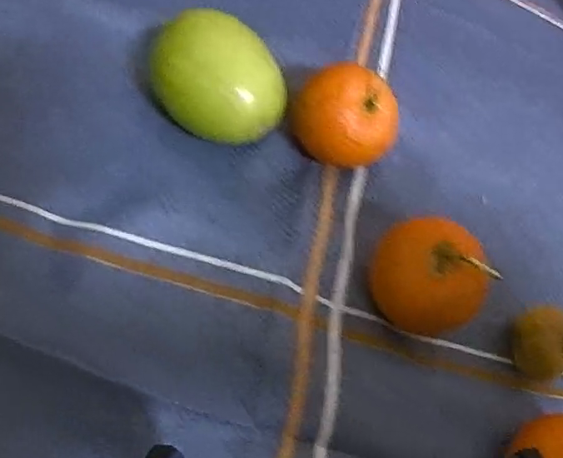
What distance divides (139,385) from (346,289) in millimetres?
70

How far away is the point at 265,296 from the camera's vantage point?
153 millimetres

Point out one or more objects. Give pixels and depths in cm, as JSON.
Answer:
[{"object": "large green oval fruit", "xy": [217, 87], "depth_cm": 15.5}, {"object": "brown round fruit", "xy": [545, 342], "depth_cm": 14.7}, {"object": "small orange mandarin", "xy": [345, 113], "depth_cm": 16.4}, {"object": "stem", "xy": [448, 254], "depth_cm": 14.0}]

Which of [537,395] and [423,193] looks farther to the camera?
[423,193]

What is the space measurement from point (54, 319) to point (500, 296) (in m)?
0.150

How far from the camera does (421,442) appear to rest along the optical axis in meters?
0.142

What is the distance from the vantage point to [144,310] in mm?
144

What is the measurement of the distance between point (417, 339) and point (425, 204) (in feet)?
0.172

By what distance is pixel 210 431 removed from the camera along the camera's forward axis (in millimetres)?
132

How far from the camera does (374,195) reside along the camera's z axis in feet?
0.588

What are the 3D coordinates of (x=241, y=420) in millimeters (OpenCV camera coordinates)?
(-12, 53, 135)

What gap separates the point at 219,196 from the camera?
6.52 inches

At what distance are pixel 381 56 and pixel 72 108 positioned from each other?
129 millimetres

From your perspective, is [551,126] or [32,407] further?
[551,126]

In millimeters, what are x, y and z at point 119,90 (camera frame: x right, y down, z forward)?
(-60, -52, 178)

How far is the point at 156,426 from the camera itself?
130mm

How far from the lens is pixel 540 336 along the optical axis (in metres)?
0.148

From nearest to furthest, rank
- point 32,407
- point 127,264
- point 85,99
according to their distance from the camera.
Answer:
1. point 32,407
2. point 127,264
3. point 85,99
